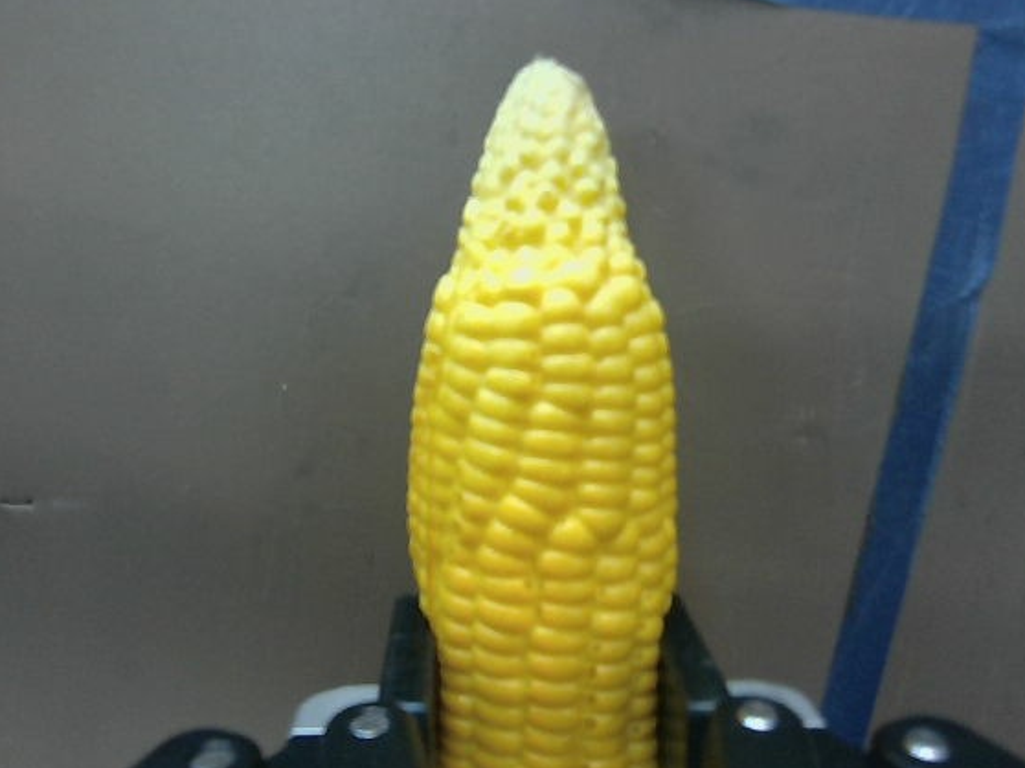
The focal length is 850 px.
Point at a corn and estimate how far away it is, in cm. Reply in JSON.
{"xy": [540, 462], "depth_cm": 12.4}
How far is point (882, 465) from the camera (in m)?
0.16
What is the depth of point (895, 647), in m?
0.17
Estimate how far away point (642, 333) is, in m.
0.12
